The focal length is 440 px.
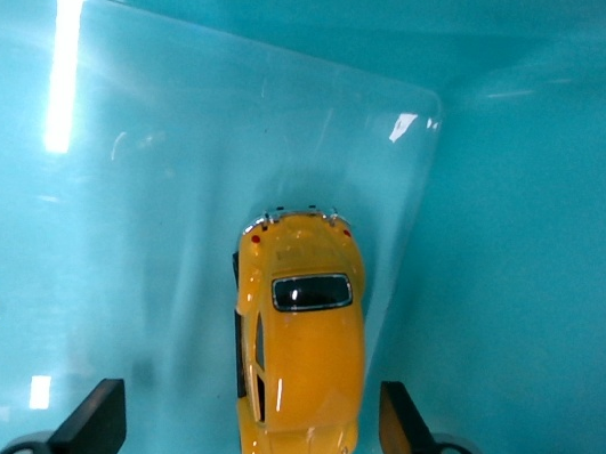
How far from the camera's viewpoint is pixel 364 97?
0.525ft

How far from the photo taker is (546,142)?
126 millimetres

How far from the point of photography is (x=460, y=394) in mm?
142

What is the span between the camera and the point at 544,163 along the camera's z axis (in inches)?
4.93

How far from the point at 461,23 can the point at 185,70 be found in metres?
0.085

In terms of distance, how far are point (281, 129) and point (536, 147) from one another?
3.15 inches

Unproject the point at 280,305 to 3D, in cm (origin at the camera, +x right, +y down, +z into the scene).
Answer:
(-0.7, 2.4, 13.6)

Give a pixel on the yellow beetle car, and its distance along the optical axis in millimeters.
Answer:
[301, 370], 137 millimeters

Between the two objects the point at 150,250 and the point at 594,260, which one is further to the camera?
the point at 150,250

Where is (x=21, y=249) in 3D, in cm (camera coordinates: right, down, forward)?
(-9.5, 0.8, 14.4)

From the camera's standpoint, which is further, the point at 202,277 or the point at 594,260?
the point at 202,277

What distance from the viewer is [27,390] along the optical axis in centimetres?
15.6

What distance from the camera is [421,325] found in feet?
0.539

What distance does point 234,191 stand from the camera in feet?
0.514

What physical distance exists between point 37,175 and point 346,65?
0.363ft

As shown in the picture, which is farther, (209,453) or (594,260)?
(209,453)

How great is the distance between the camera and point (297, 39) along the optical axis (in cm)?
14.0

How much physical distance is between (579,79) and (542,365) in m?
0.074
